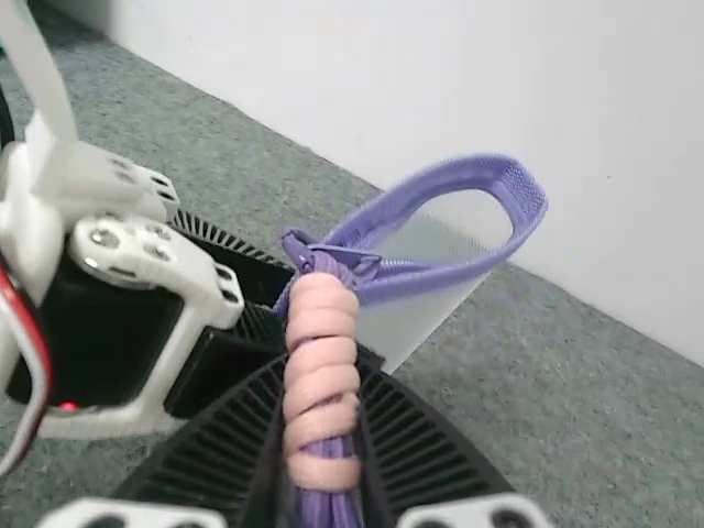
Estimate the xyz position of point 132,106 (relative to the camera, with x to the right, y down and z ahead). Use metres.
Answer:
(-0.240, -0.165, 0.518)

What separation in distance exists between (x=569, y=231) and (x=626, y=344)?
0.130 m

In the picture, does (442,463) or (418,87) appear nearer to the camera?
(442,463)

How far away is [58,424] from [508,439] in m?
0.336

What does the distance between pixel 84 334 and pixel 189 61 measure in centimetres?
54.2

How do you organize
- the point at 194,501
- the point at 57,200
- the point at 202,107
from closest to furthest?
1. the point at 194,501
2. the point at 57,200
3. the point at 202,107

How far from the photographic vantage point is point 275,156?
54.1 centimetres

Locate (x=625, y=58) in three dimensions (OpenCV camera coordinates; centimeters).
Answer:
(21.6, -16.9, 41.0)

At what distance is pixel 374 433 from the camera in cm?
9.5

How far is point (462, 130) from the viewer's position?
0.495m

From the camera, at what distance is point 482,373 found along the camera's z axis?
41.8cm

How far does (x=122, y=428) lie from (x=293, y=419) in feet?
0.149

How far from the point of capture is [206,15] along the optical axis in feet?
1.745

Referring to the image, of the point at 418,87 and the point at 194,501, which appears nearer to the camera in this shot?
the point at 194,501

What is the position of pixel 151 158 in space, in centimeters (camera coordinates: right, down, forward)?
(-20.0, -10.0, 46.9)

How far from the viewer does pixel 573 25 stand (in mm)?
411

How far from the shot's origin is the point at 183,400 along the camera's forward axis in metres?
0.123

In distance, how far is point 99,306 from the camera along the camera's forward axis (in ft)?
0.351

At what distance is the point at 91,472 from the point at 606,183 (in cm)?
46.7

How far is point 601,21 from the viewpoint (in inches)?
15.84

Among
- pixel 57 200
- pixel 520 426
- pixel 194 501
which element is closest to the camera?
pixel 194 501

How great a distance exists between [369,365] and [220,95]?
54.0 centimetres

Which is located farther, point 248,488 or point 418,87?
point 418,87
